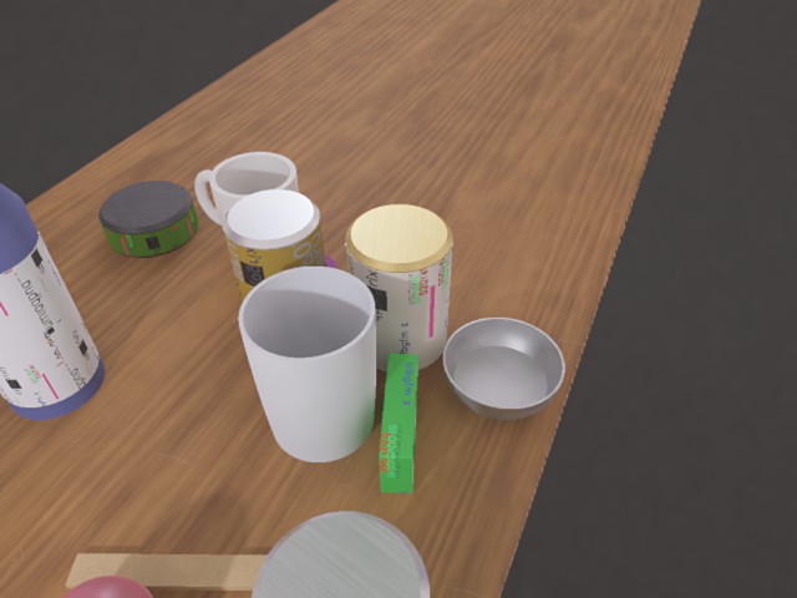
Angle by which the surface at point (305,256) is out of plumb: 0 degrees
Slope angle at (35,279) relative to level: 90 degrees
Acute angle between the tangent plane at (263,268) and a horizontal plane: 90 degrees
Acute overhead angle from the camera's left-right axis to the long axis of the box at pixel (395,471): 87 degrees
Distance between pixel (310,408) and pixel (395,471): 0.07 m
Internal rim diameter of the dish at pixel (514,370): 0.09 m
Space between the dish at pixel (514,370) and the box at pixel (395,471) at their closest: 0.02 m
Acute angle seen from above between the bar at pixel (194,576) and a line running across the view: 1 degree
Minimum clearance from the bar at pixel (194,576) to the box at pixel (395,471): 0.07 m
